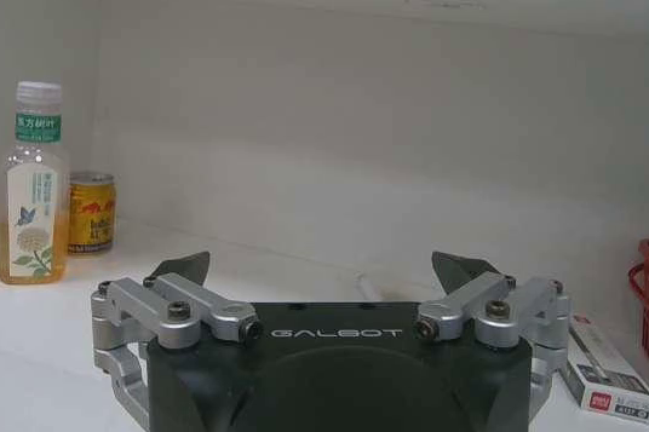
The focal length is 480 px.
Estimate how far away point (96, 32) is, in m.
0.674
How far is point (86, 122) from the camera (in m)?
0.687
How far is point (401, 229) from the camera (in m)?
0.600
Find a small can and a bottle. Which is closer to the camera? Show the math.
Small can: pixel (92, 190), depth ≈ 54.7 cm
Bottle: pixel (35, 217), depth ≈ 46.8 cm
Compare the depths: 46.8 < 54.7
Closer to the camera: bottle
